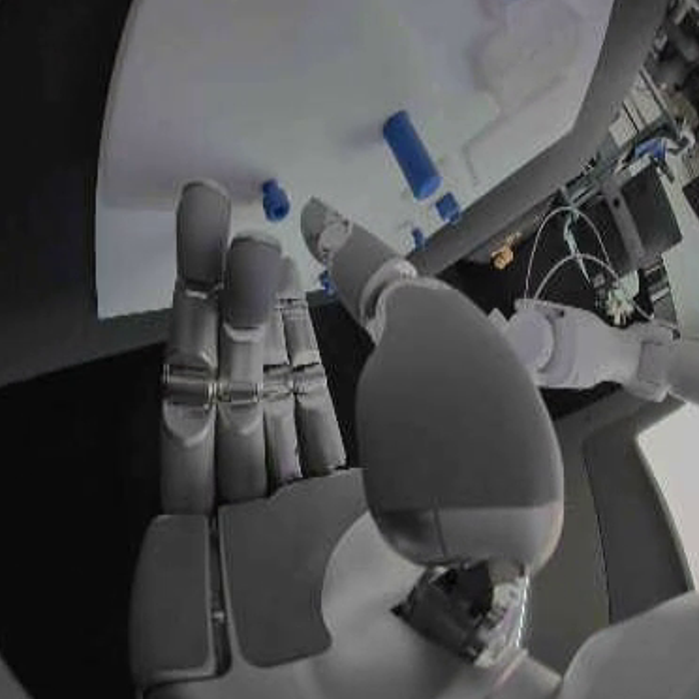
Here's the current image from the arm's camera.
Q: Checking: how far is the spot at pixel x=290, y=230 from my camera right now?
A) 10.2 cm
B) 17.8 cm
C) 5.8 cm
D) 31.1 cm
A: B
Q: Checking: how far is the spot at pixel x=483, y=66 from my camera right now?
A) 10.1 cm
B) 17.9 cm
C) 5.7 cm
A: A
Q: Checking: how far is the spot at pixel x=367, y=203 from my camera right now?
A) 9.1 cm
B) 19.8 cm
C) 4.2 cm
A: B
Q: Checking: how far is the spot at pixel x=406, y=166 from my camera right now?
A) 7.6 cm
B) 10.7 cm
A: B
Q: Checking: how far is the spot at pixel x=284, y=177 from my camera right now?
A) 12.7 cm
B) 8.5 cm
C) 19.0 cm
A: A
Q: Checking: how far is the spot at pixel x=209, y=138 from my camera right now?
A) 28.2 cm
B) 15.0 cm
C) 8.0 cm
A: C
